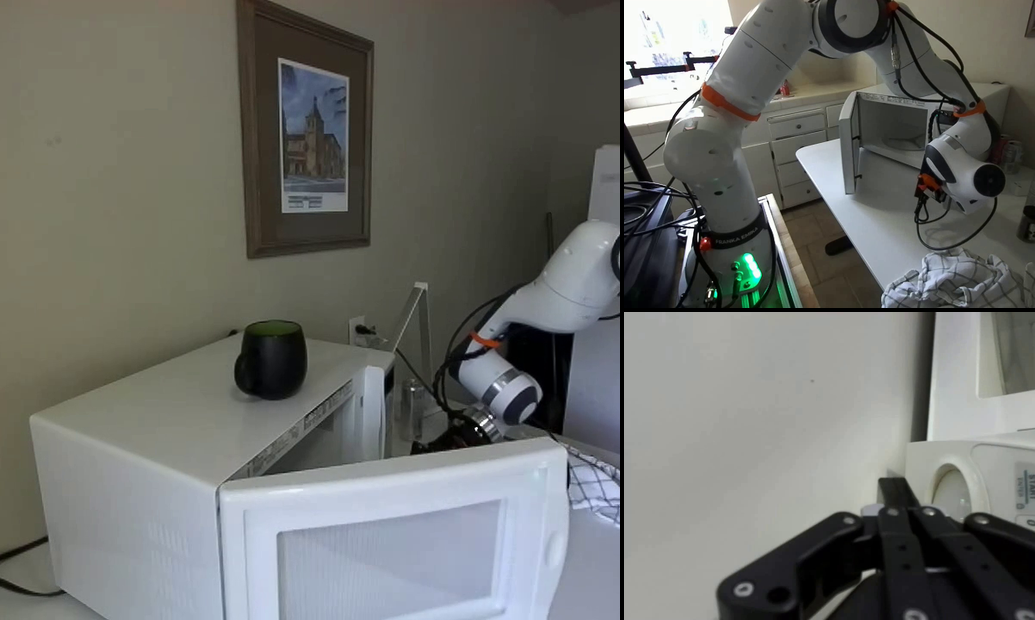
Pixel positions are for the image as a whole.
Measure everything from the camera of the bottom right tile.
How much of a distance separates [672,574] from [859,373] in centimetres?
14.1

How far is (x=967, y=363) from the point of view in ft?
0.73

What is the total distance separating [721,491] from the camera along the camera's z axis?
0.11 meters

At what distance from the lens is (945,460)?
17.7cm

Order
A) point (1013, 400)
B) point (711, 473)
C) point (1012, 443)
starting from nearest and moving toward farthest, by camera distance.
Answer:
point (711, 473), point (1012, 443), point (1013, 400)

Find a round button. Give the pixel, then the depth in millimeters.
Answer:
(952, 493), 172 millimeters

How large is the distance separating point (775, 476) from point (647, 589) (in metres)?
0.06

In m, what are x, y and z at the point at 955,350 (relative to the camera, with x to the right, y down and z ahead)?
(0.093, -0.085, 0.232)

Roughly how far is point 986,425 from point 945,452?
0.04m

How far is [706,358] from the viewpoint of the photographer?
0.352 feet

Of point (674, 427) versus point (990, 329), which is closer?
point (674, 427)

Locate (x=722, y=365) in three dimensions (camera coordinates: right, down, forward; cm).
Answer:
(-3.8, -3.6, 11.2)

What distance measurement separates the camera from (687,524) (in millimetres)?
98

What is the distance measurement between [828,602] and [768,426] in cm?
7.2

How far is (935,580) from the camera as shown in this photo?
0.298 ft

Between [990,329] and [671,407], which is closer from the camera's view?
[671,407]

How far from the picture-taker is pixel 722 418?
0.11m

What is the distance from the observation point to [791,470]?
136mm
